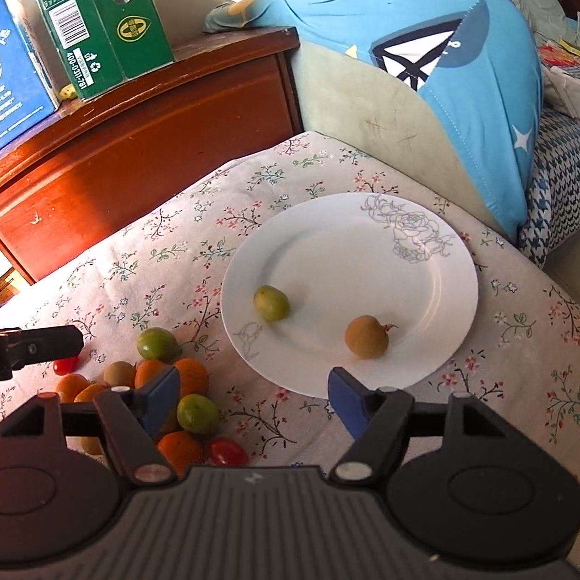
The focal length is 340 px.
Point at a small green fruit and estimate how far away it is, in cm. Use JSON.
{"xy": [271, 302], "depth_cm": 24.6}
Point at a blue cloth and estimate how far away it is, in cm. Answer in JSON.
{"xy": [463, 77], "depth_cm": 18.6}
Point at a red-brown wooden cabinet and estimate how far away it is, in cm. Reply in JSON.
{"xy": [148, 136], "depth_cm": 36.7}
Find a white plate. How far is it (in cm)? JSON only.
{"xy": [431, 260], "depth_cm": 24.6}
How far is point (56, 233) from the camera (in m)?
0.387
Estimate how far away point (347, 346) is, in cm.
21.5
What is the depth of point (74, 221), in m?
0.390
